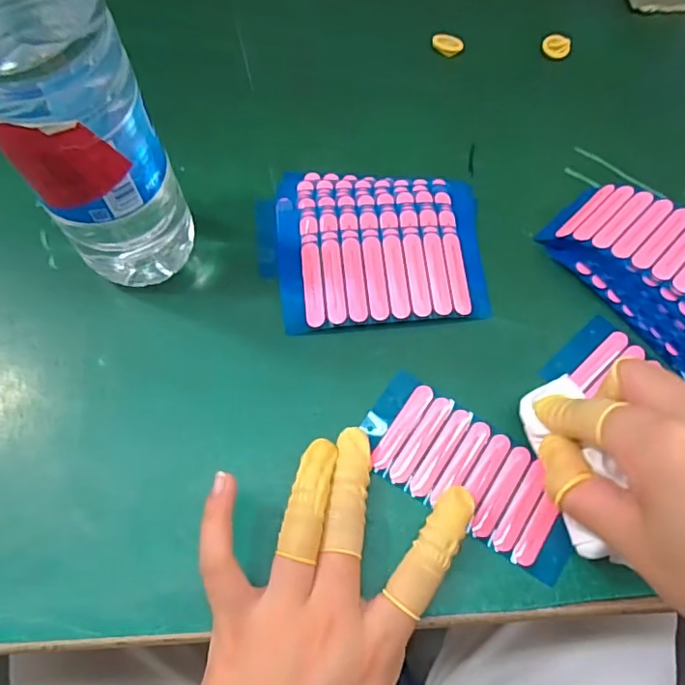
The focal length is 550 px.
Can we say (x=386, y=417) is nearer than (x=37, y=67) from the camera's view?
No

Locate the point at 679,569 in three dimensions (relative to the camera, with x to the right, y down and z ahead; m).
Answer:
(0.120, 0.081, 0.186)

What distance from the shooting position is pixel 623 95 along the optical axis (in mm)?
384

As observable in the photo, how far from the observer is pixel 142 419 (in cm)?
28.6

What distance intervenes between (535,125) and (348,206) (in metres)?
0.147

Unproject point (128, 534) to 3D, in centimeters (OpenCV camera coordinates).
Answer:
(-10.2, 9.2, 26.1)

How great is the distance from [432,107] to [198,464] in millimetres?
277

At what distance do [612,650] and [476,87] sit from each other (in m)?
0.375

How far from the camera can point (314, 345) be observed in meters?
0.305

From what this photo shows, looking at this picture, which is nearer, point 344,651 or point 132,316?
point 344,651

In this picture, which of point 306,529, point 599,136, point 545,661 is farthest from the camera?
point 599,136

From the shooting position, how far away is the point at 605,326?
0.308 metres

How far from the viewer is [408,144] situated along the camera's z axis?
14.41 inches

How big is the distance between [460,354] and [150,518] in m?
0.180

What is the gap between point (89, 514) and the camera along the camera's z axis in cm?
26.8

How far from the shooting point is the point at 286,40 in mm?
406

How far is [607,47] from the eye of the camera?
15.75 inches

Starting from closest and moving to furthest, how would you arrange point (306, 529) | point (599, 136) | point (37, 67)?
1. point (37, 67)
2. point (306, 529)
3. point (599, 136)

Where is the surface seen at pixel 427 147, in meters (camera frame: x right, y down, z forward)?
(0.056, -0.127, 0.365)

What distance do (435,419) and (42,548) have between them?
0.659ft

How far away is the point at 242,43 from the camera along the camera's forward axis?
0.400 meters

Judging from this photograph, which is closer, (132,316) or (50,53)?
(50,53)

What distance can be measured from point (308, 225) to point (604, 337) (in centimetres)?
18.2
